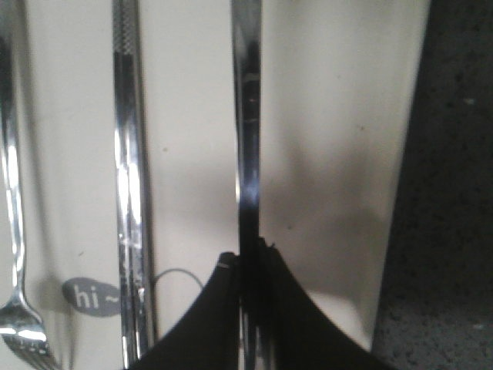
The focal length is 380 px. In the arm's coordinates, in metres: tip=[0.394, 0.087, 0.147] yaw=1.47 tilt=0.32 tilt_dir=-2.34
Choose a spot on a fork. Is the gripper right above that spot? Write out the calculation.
Fork: pixel (23, 331)
Spot straight below the gripper: (270, 250)
Offset right in the picture ≈ -0.103 m
Offset up in the picture ≈ -0.038 m
Picture right, in the arm's axes = (cos(yaw), sin(yaw)) = (cos(1.47), sin(1.47)) = (0.101, 0.995)
Picture up, in the arm's axes = (-sin(yaw), cos(yaw)) = (-0.995, 0.101)
Move = offset right × picture right + offset up × picture up = -0.103 × (0.101, 0.995) + (-0.038) × (-0.995, 0.101) = (0.027, -0.106) m
Target = tip + move = (0.394, 0.087) + (0.027, -0.106) = (0.421, -0.019) m
Distance to move = √(0.027² + (-0.106)²) = 0.109 m
Lined up (within 0.02 m)? 0.109 ≥ 0.02, so no
